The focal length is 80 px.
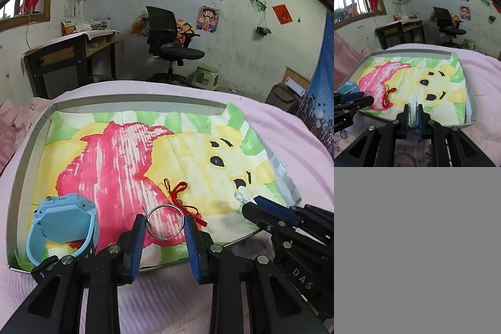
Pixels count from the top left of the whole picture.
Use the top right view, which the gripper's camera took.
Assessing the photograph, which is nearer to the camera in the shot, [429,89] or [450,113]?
[450,113]

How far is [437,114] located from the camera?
13.2 centimetres

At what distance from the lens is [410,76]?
21.0 cm

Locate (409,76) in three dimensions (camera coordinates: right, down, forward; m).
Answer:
(-0.020, -0.020, 0.211)

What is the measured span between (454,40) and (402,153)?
2010 mm

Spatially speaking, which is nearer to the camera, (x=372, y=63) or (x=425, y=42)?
(x=372, y=63)

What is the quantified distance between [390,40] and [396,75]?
1.04m

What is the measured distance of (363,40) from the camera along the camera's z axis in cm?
63.8

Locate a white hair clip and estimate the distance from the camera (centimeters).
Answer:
[413, 109], 11.5 centimeters

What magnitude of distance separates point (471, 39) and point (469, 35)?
0.10 metres

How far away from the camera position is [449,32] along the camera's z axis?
111.5cm

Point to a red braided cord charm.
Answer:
[388,95]

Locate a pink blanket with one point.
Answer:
(488, 82)

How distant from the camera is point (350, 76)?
0.20 metres

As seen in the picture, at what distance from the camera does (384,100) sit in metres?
0.15

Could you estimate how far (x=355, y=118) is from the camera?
119mm

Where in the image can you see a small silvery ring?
[342, 133]

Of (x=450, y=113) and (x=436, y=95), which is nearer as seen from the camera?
(x=450, y=113)

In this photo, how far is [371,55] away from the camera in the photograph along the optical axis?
29.0cm

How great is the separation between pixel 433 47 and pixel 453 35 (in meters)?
1.26

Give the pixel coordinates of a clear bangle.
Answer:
(404, 156)

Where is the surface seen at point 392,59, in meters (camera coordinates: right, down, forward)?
(-0.097, -0.094, 0.284)
